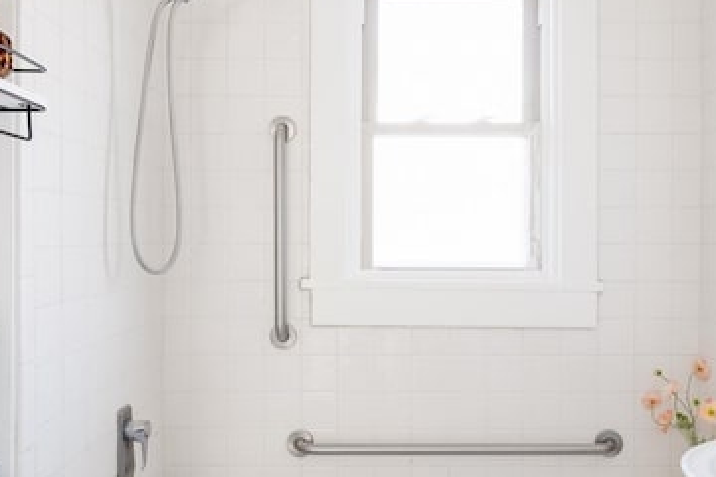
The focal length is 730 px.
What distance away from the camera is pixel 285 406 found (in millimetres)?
2260

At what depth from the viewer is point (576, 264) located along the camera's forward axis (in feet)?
7.38

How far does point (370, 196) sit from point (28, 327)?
1.21 meters

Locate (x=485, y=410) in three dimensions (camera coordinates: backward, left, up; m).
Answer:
(-2.25, -0.40, -0.53)

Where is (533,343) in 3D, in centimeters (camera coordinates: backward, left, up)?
(-226, -54, -33)

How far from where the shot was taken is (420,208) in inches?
94.2

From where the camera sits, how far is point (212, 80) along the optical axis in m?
2.26

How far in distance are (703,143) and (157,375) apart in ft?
5.97

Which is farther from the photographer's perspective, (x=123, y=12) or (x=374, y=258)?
(x=374, y=258)

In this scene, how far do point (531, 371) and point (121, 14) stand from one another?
61.6 inches

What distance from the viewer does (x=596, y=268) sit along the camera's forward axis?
225 centimetres

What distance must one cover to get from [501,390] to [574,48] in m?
1.08

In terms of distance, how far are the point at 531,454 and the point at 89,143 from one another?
1.54 m

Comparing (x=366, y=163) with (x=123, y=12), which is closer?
(x=123, y=12)

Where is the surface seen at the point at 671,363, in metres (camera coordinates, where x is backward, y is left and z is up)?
(-2.26, -0.98, -0.39)

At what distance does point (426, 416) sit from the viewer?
2.26m

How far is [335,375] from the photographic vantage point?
7.42ft

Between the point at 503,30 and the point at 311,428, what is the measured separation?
1423 millimetres

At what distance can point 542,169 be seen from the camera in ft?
7.59

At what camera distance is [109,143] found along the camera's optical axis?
1851mm
